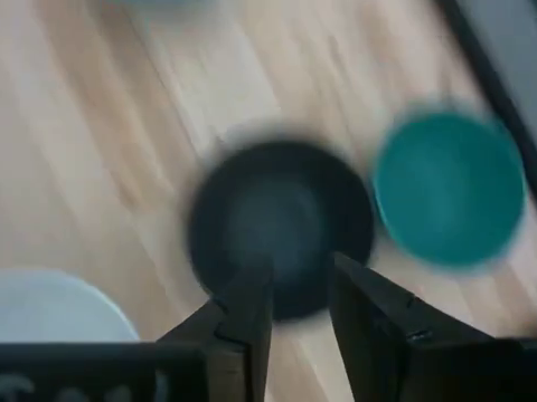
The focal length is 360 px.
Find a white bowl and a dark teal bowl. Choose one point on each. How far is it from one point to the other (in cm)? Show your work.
White bowl: at (18, 325), depth ≈ 28.3 cm
Dark teal bowl: at (450, 185), depth ≈ 34.7 cm
Difference across the image ≈ 39.0 cm
Depth difference = 34.7 - 28.3 = 6.4 cm
Distance = sqrt(difference across the image^2 + depth difference^2) = sqrt(39.0^2 + 6.4^2) = 39.5 cm
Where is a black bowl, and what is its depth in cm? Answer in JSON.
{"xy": [280, 218], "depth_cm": 33.3}
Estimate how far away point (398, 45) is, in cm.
38.7
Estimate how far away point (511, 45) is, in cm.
40.5
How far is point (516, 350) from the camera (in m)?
0.038
